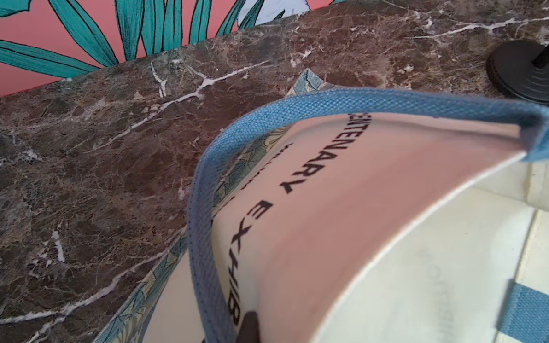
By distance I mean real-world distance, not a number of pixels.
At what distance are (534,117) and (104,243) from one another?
1.323 ft

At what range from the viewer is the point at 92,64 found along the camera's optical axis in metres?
0.47

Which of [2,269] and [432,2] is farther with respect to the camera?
[432,2]

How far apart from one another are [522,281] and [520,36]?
0.49 m

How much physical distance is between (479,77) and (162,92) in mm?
482

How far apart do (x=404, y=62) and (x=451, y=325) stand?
39.1cm

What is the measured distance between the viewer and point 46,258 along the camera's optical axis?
36.1 cm

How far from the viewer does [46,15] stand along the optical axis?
0.39 metres

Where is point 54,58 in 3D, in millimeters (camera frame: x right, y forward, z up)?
(-324, 441, 156)

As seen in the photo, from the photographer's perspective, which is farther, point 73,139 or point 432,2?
point 432,2

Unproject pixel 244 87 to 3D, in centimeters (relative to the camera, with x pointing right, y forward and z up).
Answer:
(-4.6, 46.1, 12.0)

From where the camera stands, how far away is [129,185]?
398 mm

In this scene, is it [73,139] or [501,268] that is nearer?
[501,268]

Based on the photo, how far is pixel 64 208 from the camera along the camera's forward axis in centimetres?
38.5

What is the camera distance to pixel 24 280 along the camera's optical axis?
351 millimetres

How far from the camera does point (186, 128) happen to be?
1.419 feet

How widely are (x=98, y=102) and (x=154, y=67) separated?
0.10m

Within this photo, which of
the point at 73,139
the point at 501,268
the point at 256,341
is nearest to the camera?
the point at 256,341

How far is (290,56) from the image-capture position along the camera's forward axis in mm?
486

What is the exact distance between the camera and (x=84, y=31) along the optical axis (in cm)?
42.6

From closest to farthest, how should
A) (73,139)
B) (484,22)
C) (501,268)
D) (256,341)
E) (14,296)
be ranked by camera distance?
(256,341) < (501,268) < (14,296) < (73,139) < (484,22)

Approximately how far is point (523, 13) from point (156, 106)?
2.075 feet

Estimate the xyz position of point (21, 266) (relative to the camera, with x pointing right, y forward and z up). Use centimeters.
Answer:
(-29.1, 35.7, -10.1)
